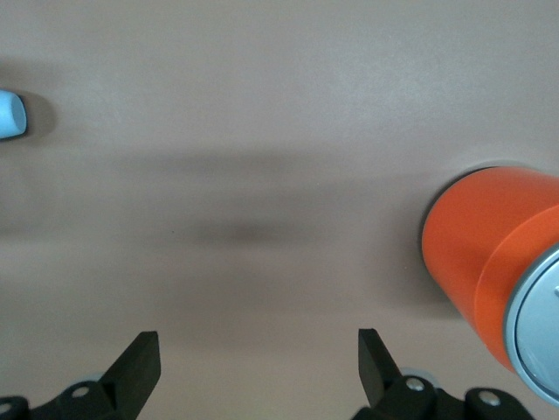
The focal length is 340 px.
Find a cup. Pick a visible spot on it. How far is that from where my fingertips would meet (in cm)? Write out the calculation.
Where the fingertips would meet: pixel (259, 334), depth ≈ 16.4 cm
Cup: pixel (10, 113), depth ≈ 43.1 cm
Ahead = object depth − fingertip depth = 43.1 − 16.4 = 26.7 cm
Right of the fingertips ≈ -33.9 cm
Down from the fingertips ≈ -18.6 cm
Distance = √(ahead² + right² + down²) = √(26.7² + (-33.9)² + (-18.6)²) = 47.0 cm
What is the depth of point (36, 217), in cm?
50.5
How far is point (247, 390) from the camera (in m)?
0.544
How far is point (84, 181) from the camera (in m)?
0.480
